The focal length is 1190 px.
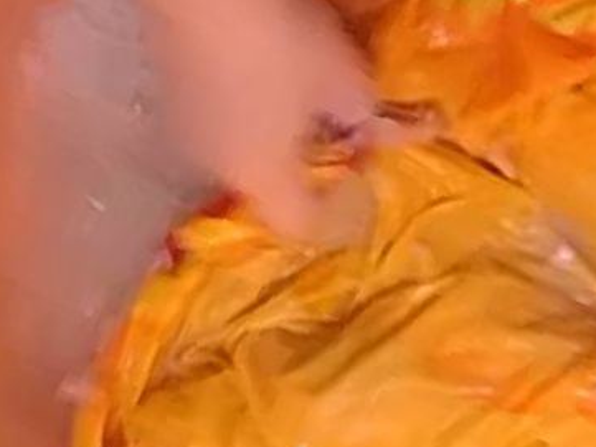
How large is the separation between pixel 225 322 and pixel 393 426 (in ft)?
0.293

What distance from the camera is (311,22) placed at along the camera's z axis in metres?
0.429

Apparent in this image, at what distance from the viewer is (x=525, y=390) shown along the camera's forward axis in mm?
454

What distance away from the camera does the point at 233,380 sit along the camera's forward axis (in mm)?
486

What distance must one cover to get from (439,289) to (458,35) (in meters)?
0.108

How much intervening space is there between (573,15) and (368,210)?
4.52 inches

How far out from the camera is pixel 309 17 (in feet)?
1.405

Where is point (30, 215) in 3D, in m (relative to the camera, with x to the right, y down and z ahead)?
(-0.114, -0.004, 0.518)

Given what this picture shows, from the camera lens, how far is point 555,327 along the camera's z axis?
1.512 ft

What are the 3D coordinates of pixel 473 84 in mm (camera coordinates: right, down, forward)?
(72, -57, 482)

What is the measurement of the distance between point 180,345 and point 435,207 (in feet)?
0.401

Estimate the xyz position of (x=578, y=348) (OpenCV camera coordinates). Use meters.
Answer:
(0.108, 0.048, 0.454)

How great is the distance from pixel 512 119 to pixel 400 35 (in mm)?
59

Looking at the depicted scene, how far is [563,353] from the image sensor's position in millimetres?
455

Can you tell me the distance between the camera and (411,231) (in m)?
0.490

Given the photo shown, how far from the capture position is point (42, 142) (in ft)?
1.710

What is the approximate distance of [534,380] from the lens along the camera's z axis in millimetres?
454
